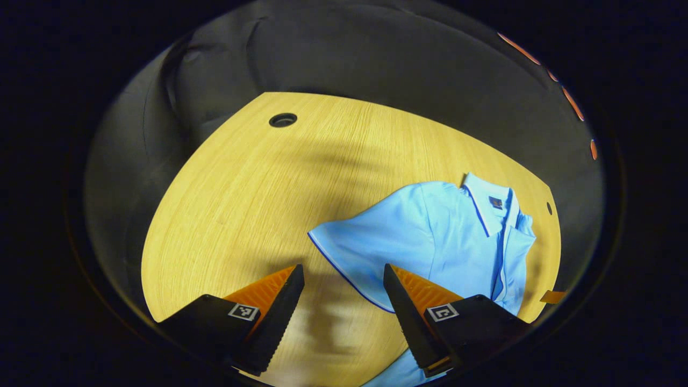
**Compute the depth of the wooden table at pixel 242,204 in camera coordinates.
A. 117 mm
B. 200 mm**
B.

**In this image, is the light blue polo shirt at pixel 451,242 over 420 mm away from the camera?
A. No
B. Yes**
A.

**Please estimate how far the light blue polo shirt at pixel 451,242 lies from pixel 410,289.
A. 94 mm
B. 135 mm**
B.

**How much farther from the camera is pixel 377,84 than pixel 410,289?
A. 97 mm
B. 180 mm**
B.

